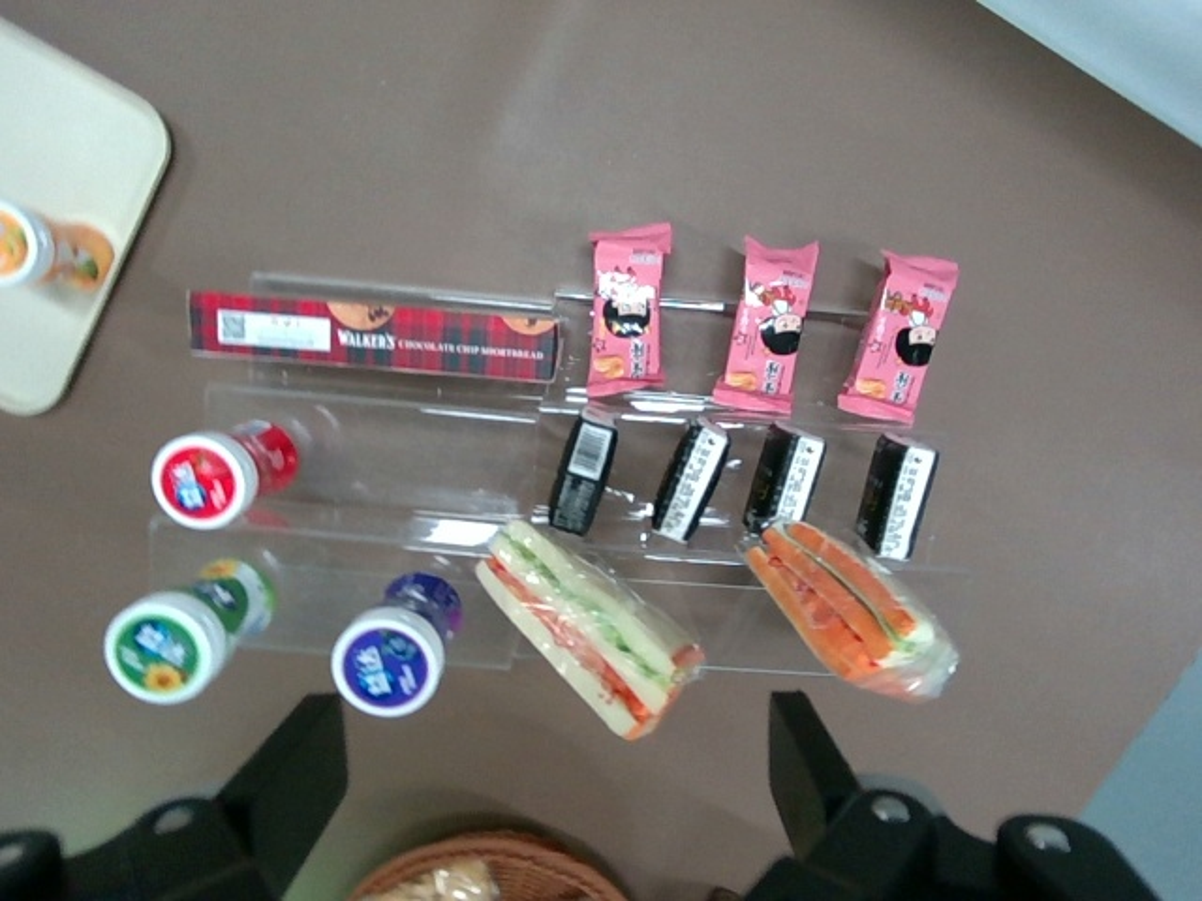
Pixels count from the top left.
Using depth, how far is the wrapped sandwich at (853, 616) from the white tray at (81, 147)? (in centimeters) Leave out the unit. 64.3
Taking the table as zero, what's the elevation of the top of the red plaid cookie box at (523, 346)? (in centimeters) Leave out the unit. 11.2
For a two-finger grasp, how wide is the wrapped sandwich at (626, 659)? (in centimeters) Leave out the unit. 5.8
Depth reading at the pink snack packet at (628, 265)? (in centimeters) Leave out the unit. 50.3
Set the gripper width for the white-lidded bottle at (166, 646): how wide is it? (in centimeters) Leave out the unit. 5.1
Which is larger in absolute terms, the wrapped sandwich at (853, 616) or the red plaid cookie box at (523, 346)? red plaid cookie box
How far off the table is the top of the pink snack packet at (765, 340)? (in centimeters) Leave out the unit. 6.9
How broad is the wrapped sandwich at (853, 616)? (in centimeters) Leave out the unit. 5.5
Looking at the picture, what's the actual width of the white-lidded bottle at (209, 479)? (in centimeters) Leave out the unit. 5.2
